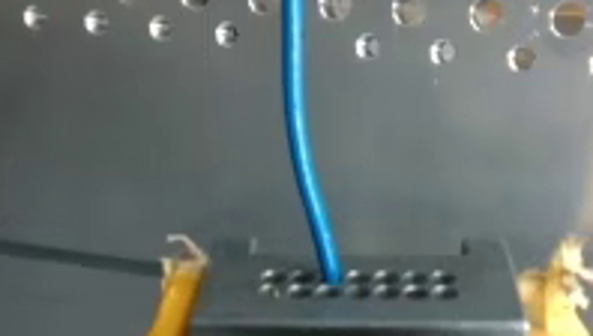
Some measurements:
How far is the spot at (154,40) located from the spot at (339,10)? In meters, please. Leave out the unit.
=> 0.055
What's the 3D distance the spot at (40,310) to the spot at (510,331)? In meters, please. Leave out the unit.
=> 0.207
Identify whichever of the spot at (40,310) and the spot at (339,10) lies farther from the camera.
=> spot at (40,310)
